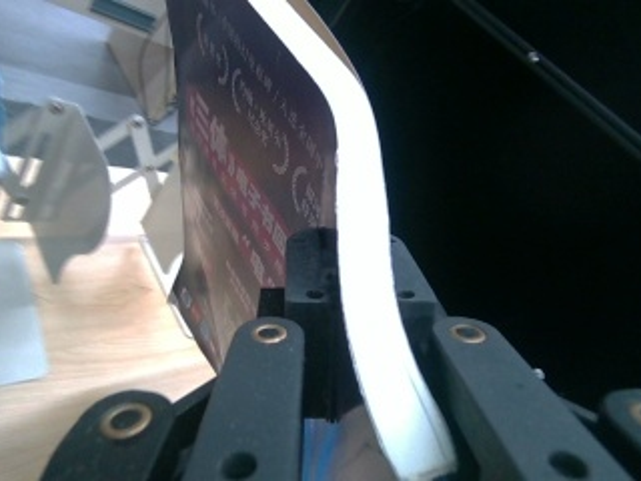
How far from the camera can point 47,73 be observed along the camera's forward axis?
1562 mm

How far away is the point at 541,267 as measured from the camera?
126.1cm

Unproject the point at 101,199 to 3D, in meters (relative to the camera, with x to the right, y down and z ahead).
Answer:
(-0.160, -0.030, 0.306)

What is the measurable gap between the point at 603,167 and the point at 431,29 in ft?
2.198

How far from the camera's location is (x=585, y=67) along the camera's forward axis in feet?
3.739

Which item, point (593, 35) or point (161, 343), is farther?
point (593, 35)

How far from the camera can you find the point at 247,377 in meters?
0.062

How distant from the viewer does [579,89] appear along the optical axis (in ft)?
3.765

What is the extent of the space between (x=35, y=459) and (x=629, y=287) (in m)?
1.300

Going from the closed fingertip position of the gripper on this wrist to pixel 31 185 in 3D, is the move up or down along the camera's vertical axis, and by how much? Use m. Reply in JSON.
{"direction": "up", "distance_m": 0.053}

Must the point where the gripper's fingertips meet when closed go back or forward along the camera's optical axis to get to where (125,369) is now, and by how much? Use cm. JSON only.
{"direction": "forward", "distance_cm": 25.6}

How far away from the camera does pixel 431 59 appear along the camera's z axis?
142.0 centimetres

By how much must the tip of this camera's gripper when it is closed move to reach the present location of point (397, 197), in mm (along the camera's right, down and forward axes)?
(261, -156, 1415)

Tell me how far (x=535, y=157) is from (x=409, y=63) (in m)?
0.523

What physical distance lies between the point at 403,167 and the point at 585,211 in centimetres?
55.8

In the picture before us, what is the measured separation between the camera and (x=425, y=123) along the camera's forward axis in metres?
1.451

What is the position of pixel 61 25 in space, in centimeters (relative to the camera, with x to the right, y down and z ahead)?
(-115.5, -96.0, 184.4)

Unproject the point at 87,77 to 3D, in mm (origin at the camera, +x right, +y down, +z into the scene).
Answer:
(-956, -669, 1707)

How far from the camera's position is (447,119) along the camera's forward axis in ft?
4.610

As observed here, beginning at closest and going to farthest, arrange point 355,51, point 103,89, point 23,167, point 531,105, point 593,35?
1. point 23,167
2. point 593,35
3. point 531,105
4. point 355,51
5. point 103,89

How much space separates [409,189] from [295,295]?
1462mm

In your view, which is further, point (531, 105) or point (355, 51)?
point (355, 51)

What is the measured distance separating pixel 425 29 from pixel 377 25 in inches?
7.02

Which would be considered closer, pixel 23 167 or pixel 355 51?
pixel 23 167

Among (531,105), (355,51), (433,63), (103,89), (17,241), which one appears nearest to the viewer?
(17,241)

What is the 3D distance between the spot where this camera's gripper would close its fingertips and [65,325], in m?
0.340

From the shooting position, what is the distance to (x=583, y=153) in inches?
46.12
